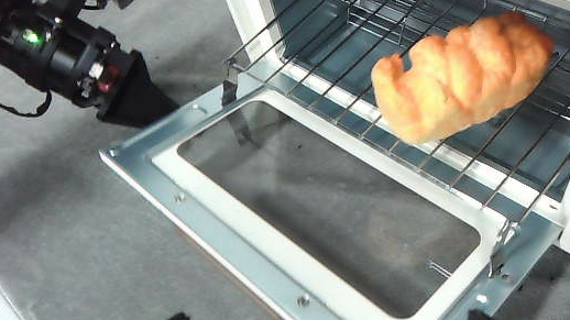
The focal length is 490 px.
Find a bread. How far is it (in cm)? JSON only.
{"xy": [467, 75], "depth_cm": 27.8}
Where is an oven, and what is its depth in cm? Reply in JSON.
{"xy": [369, 236], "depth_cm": 38.6}
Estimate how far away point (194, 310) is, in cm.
37.7
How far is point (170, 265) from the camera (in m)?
0.402
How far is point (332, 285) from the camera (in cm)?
29.3
